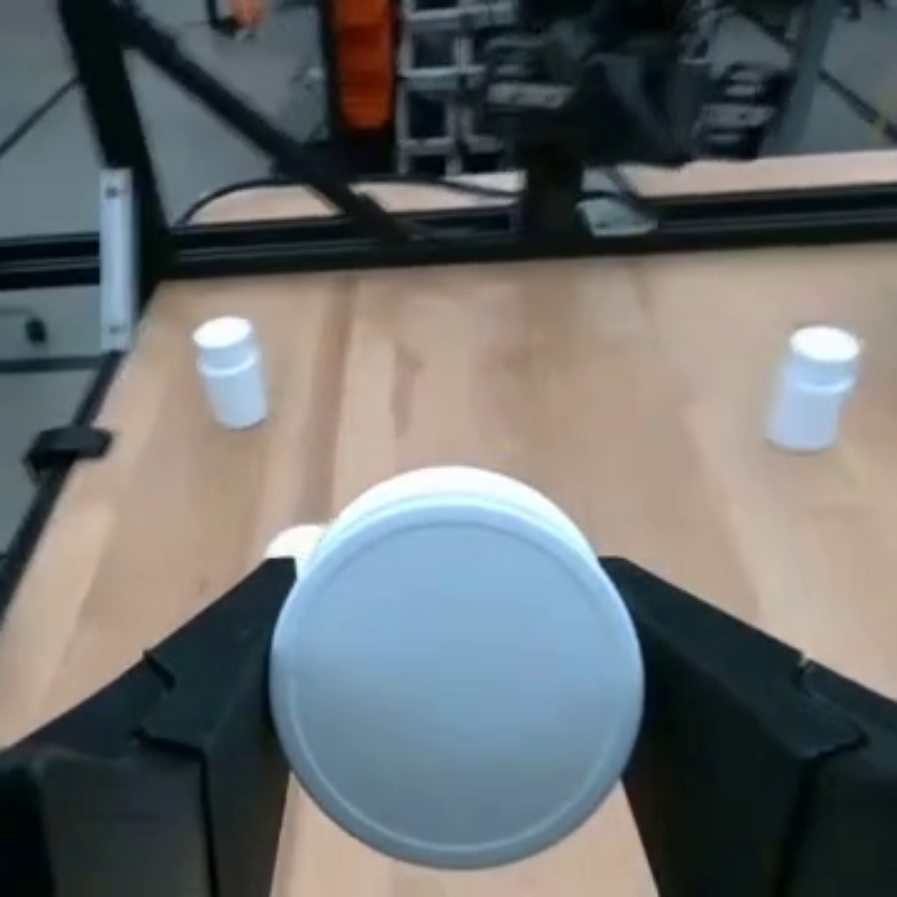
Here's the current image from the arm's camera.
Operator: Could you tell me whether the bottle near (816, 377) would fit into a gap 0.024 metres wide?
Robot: No
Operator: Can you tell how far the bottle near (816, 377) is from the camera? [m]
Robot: The bottle near (816, 377) lies at roughly 0.469 metres from the camera.
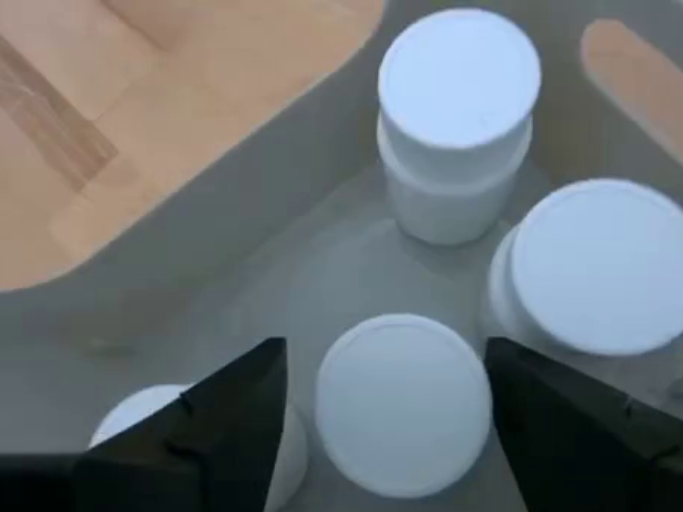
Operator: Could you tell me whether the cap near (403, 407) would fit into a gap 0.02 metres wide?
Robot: No
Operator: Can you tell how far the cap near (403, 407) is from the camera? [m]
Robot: The cap near (403, 407) lies at roughly 0.093 metres from the camera.
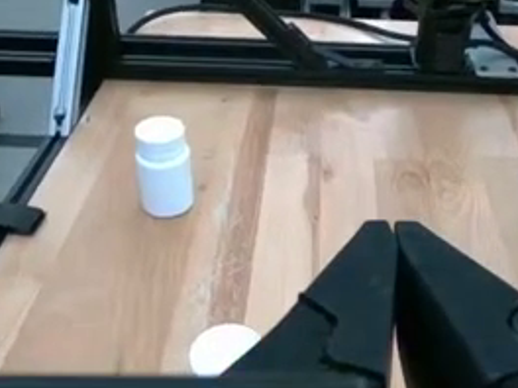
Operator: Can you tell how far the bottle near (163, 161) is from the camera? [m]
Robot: The bottle near (163, 161) lies at roughly 0.462 metres from the camera.
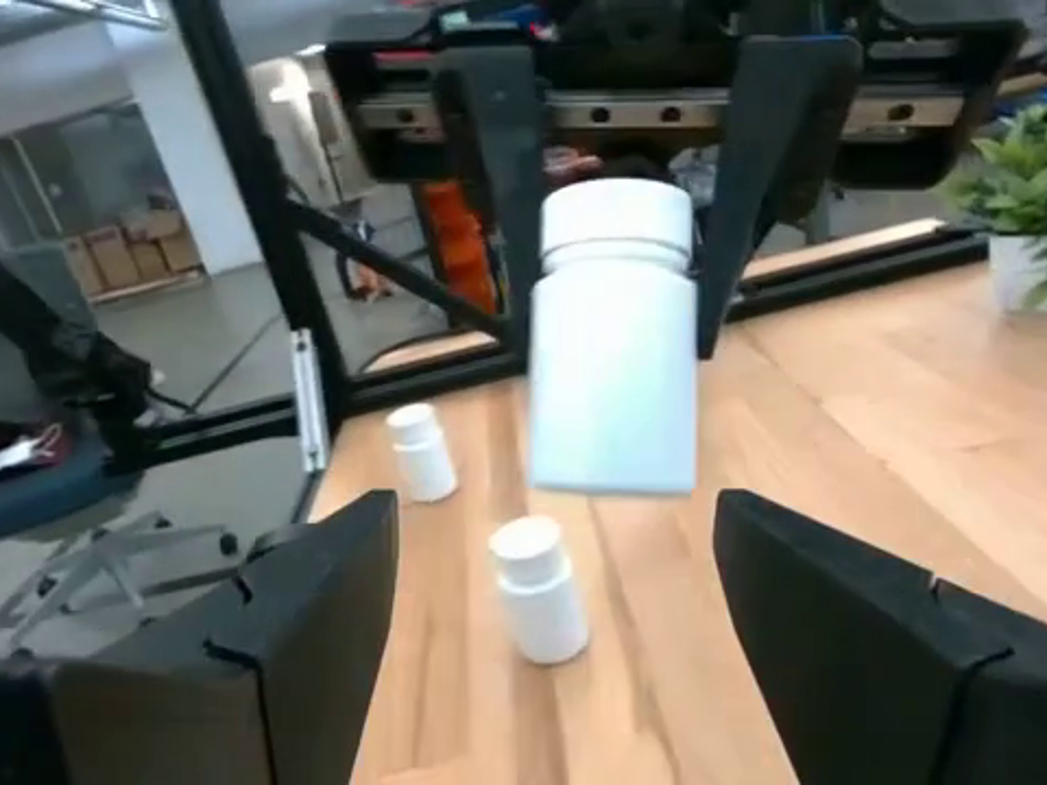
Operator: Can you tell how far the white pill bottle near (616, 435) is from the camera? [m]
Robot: The white pill bottle near (616, 435) lies at roughly 0.150 metres from the camera.
